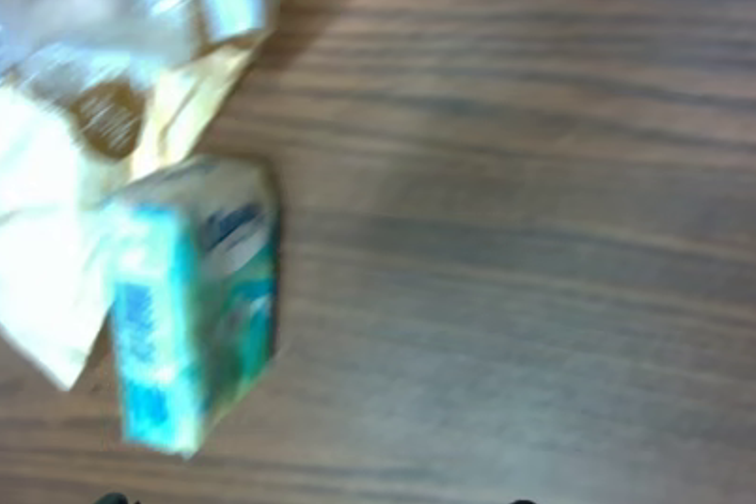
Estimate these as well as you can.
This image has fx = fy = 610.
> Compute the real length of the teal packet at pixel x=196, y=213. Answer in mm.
I make the teal packet at pixel x=196, y=213 about 83mm.
